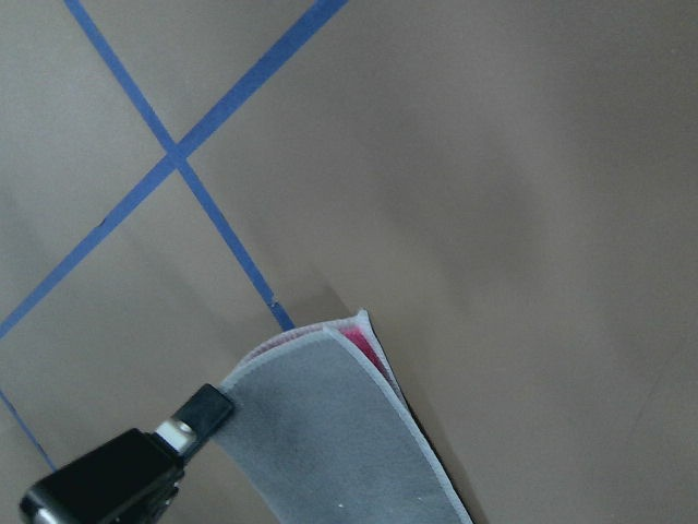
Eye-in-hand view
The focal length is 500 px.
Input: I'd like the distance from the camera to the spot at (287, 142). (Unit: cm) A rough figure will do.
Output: Depth: 26cm.
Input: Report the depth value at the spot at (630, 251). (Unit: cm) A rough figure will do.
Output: 21cm, roughly.
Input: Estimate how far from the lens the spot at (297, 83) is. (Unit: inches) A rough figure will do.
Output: 10in, roughly.
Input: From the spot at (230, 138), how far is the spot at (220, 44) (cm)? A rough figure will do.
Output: They're about 5cm apart.
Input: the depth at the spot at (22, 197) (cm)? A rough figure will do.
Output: About 38cm.
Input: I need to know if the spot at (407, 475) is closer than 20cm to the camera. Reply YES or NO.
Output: NO
